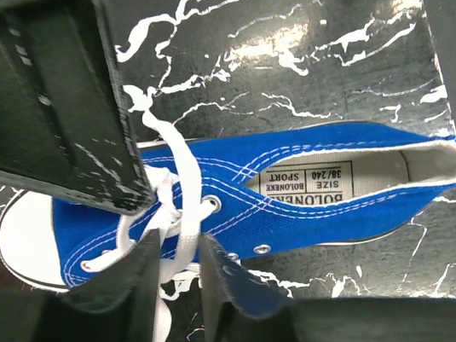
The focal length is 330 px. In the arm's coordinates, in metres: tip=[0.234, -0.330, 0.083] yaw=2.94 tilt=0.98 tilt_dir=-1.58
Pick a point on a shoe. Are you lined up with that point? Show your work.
Shoe: at (338, 182)
Spot straight below the gripper: (181, 240)
Offset right in the image: about 0.073 m
Offset up in the image: about 0.031 m
Image right, in the arm's axes = (cos(yaw), sin(yaw)) = (cos(2.94), sin(2.94)) = (-0.980, 0.200)
Image up, in the arm's axes = (-sin(yaw), cos(yaw)) = (-0.200, -0.980)
Move = offset right * image right + offset up * image up = 0.073 * (-0.980, 0.200) + 0.031 * (-0.200, -0.980) = (-0.078, -0.016) m
Target = tip + move = (0.234, -0.330) + (-0.078, -0.016) = (0.156, -0.346) m
Length of the move = sqrt((-0.078)^2 + (-0.016)^2) = 0.080 m
Lined up (within 0.02 m)? 0.080 >= 0.02, so no
